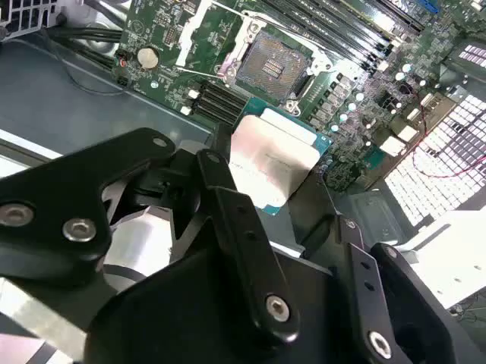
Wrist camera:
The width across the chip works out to 57 millimetres.
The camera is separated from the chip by 298 millimetres.
